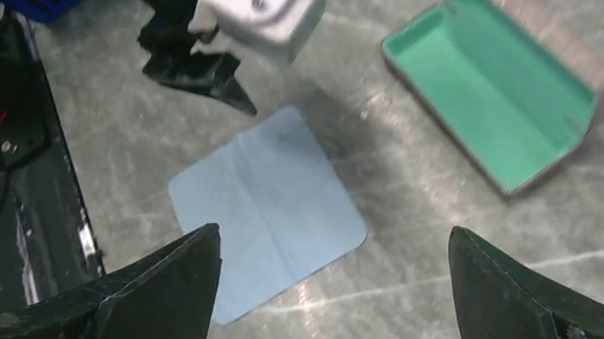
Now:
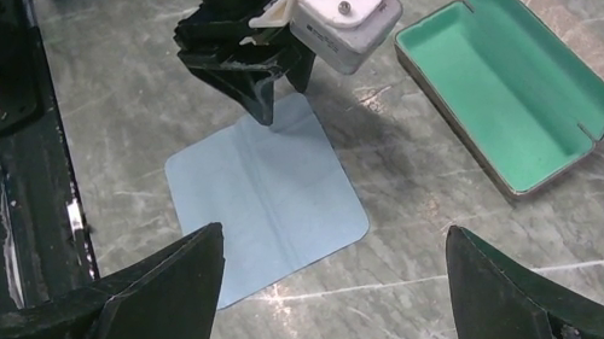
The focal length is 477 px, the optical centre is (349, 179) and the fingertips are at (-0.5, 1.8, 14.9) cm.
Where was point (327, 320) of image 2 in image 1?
[332, 327]
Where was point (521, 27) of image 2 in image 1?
[500, 26]
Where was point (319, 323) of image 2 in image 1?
[324, 331]
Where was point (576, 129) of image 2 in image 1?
[563, 124]
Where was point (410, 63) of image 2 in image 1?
[397, 68]
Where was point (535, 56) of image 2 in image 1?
[517, 53]
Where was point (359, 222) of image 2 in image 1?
[358, 229]
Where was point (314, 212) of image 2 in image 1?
[313, 222]
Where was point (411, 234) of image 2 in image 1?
[408, 238]
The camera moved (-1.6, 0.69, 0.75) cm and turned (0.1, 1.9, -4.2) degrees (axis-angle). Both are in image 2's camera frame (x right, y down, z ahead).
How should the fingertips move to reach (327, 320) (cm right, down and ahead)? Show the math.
Match in image 1: (332, 327)
Lens distortion: small
Without the rotation = (332, 327) rotated by (-0.1, -1.9, 4.2) degrees = (305, 326)
Shift in x = 305 − 327 = -22 px
Pixels from centre = 305 − 349 = -44 px
Depth = (focal length × move right − pixels from centre × move ahead) / shift = (477 × (-1.6) − (-44) × 0.75) / (-22) = (-763.2 − (-33)) / (-22) = -730.2 / (-22) = 33.2 cm
Right of the camera = (x − centre x) × depth / focal length = (327 − 349) × 33.2 / 477 = -1.5 cm
Down from the camera = (y − centre y) × depth / focal length = (320 − 179) × 33.2 / 477 = 9.8 cm
Offset = (right, down, depth) − fingertips = (-1.5, 9.8, 33.2) − (-0.5, 1.8, 14.9) = (-1.0, 8.0, 18.3) cm
Would the fingertips close on that exact spot? no
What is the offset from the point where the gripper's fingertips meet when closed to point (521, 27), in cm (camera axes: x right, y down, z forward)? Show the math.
Match in image 1: (500, 26)
Lens distortion: small
Without the rotation = (500, 26) rotated by (-0.1, -1.9, 4.2) degrees = (493, 39)
Shift in x = 493 − 521 = -28 px
Pixels from centre = 493 − 349 = 144 px
Depth = (focal length × move right − pixels from centre × move ahead) / shift = (477 × (-1.6) − 144 × 0.75) / (-28) = (-763.2 − 108) / (-28) = -871.2 / (-28) = 31.1 cm
Right of the camera = (x − centre x) × depth / focal length = (521 − 349) × 31.1 / 477 = 11.2 cm
Down from the camera = (y − centre y) × depth / focal length = (27 − 179) × 31.1 / 477 = -9.9 cm
Offset = (right, down, depth) − fingertips = (11.2, -9.9, 31.1) − (-0.5, 1.8, 14.9) = (11.7, -11.7, 16.2) cm
Would the fingertips close on that exact spot? no
